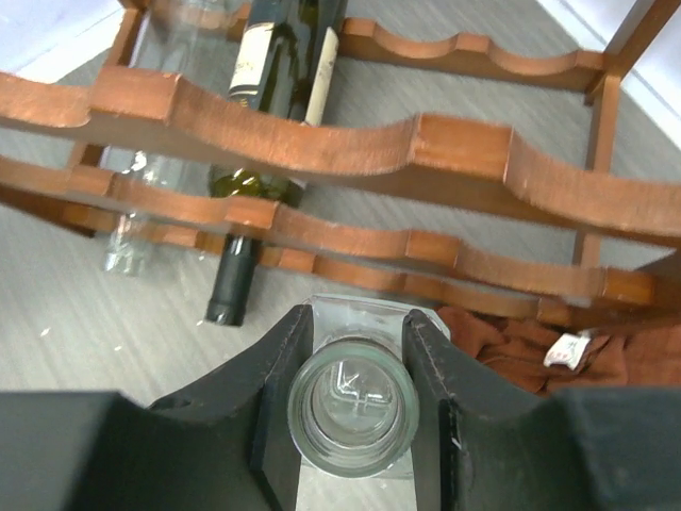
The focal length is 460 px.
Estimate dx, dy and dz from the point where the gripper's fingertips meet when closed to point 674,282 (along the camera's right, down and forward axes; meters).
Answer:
(0.140, -0.008, 0.042)

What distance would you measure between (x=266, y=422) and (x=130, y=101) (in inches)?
4.08

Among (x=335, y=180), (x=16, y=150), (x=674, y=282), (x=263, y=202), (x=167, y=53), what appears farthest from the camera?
(x=16, y=150)

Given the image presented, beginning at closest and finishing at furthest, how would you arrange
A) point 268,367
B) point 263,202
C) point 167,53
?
point 268,367
point 263,202
point 167,53

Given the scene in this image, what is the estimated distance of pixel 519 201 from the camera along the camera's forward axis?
0.419 ft

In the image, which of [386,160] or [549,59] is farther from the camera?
[549,59]

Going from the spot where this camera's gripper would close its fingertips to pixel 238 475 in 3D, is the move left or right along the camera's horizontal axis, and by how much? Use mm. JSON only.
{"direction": "left", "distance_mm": 20}

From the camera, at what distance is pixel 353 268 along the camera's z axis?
1.182 feet

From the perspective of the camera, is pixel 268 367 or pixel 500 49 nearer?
pixel 268 367

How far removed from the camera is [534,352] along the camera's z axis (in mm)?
318

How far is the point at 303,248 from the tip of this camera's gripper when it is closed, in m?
0.122

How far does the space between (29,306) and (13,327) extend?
22 mm

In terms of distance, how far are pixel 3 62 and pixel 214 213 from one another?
0.429 metres

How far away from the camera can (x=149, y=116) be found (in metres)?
0.136

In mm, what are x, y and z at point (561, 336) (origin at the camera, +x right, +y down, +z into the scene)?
(151, 56, 305)

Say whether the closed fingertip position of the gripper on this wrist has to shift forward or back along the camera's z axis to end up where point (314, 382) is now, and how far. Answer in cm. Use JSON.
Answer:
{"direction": "back", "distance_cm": 3.6}

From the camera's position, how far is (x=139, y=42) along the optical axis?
1.378ft

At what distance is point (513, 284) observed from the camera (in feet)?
0.771

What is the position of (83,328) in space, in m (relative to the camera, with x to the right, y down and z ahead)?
(-0.220, 0.063, 0.405)

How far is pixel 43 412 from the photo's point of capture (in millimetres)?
34

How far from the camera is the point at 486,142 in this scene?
0.388 feet

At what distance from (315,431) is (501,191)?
0.262 feet

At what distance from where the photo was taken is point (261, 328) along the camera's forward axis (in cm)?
38.3

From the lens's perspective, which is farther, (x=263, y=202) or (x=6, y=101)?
(x=263, y=202)

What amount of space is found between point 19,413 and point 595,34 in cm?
49.2

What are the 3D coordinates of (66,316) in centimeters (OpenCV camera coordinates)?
(-23.7, 5.3, 40.9)

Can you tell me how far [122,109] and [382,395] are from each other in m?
0.109
